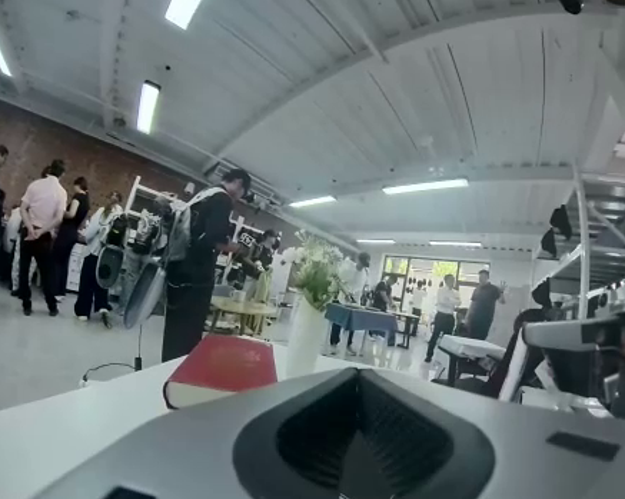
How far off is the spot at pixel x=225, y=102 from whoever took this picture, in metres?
Approximately 2.428 m
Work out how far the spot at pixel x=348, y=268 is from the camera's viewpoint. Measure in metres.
Approximately 0.450 m
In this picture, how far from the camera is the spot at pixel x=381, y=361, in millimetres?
Approximately 2867 mm
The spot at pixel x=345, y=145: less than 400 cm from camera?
Yes
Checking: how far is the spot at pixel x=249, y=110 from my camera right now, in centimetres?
Approximately 253.9 cm
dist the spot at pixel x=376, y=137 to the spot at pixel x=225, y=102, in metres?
Approximately 1.952 m
